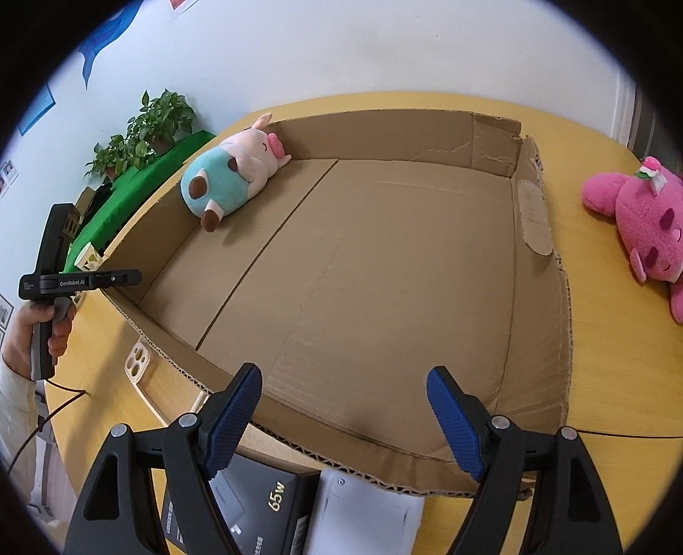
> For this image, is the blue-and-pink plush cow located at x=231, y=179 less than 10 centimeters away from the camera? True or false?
False
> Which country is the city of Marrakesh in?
Marrakesh is in Morocco.
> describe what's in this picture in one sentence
An open gripper faces a shallow cardboard box on a yellow table with a plush toy in its far left corner, a pink plush off to the right, and a person's hand holding another black gripper device on the left.
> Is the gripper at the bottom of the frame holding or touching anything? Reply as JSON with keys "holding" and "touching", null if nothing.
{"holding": null, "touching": null}
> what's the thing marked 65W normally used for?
Charging electronic devices
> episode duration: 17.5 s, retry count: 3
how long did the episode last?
17.5 s
